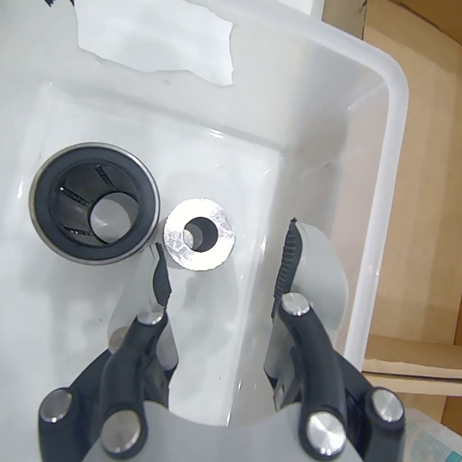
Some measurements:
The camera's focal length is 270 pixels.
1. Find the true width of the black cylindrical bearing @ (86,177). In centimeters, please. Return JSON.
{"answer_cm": 5.1}
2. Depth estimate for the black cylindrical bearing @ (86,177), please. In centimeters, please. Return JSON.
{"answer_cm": 12.8}
